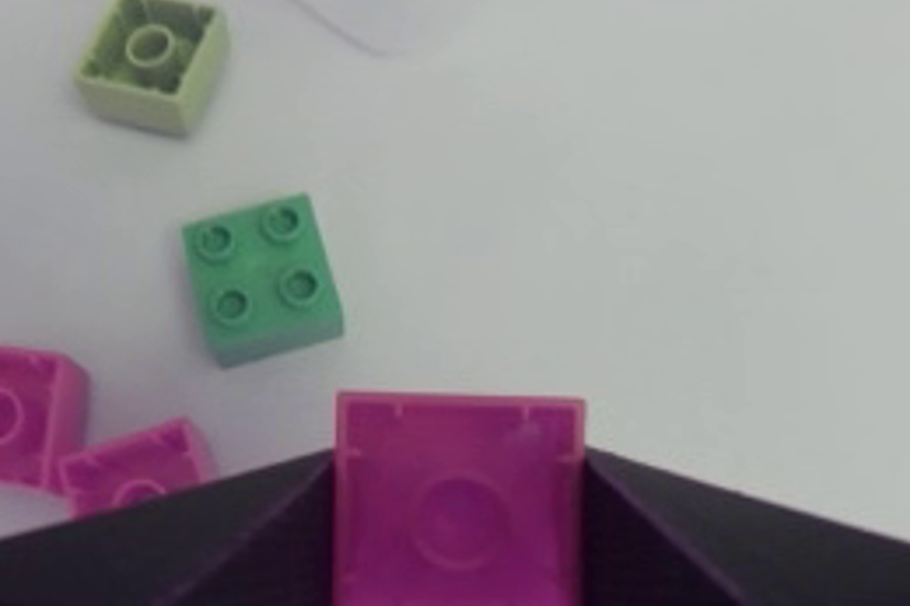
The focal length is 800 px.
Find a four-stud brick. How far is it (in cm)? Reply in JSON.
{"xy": [260, 271], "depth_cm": 17.6}
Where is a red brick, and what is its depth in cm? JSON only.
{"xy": [456, 509], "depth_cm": 9.4}
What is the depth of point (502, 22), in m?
0.234
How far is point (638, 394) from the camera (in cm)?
19.7
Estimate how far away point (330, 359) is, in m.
0.190
